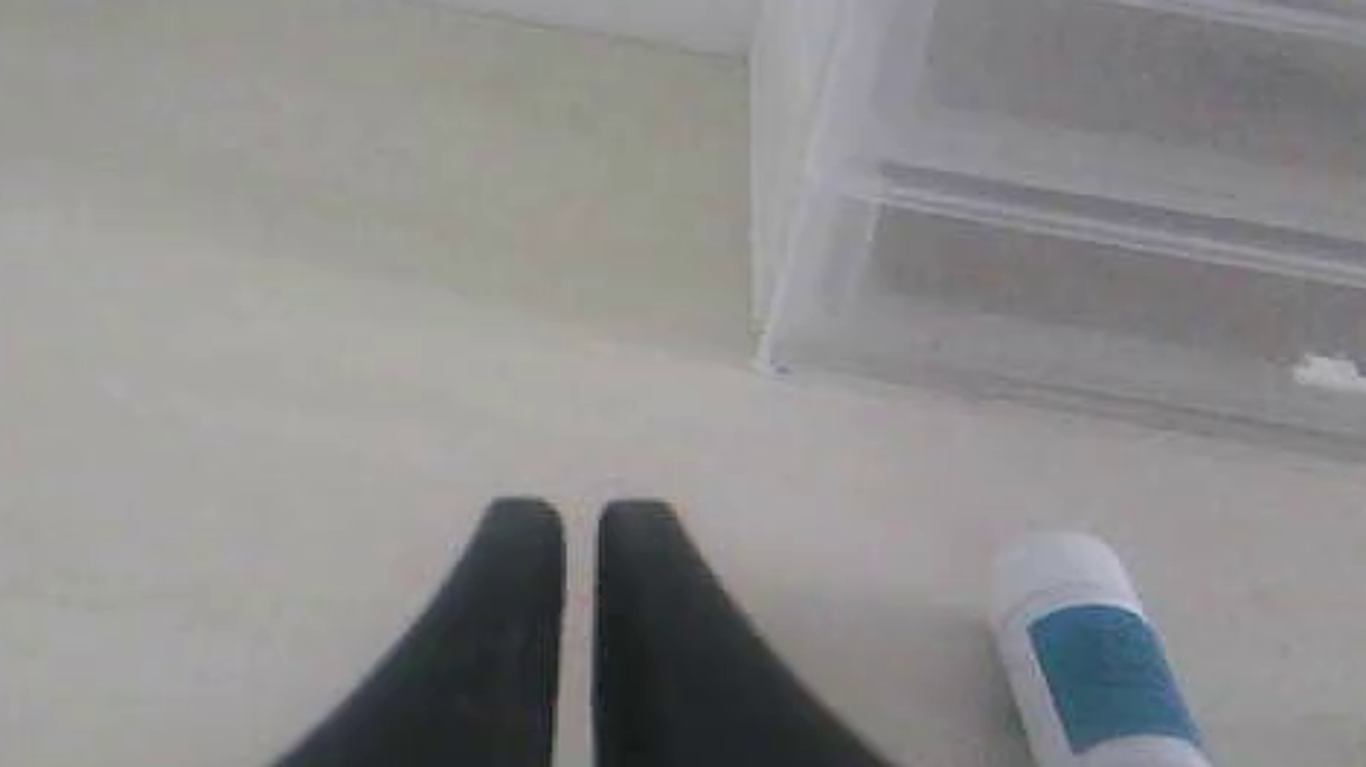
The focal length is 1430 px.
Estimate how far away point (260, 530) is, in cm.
37.8
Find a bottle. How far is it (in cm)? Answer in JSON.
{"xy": [1102, 692], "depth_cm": 32.6}
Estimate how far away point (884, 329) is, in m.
0.47
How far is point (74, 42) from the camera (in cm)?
59.7
